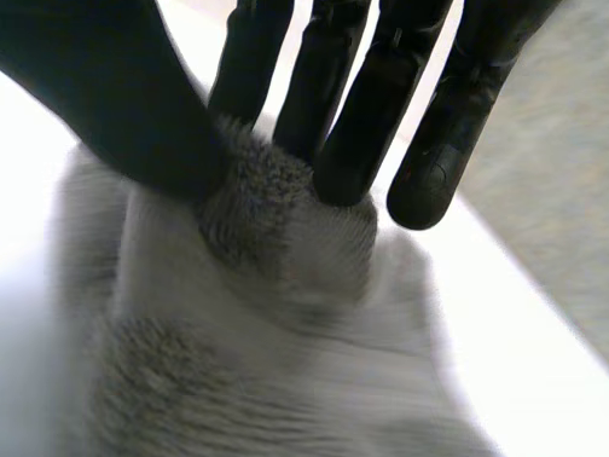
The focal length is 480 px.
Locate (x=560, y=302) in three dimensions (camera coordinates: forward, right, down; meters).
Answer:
(0.647, 0.334, 0.097)

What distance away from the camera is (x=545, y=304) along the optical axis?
0.62 metres

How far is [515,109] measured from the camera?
0.78 metres

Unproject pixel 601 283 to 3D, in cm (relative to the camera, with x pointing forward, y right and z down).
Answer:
(62.1, 37.1, 6.9)

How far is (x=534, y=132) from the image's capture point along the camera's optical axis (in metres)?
0.74

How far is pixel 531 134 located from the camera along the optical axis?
2.442 feet

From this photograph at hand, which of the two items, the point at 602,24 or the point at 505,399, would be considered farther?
the point at 602,24

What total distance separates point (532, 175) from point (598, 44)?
8.26 inches

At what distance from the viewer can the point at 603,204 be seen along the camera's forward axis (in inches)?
25.31

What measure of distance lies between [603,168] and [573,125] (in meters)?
0.08

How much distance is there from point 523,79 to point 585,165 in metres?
0.19

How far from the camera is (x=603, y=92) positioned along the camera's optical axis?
0.68m

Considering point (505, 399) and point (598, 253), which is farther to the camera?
point (598, 253)

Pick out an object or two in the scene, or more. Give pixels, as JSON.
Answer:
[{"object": "towel", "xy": [253, 331]}]

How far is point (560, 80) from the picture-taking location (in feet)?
2.41

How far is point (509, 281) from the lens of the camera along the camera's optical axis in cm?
58.7

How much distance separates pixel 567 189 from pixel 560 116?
0.12 meters
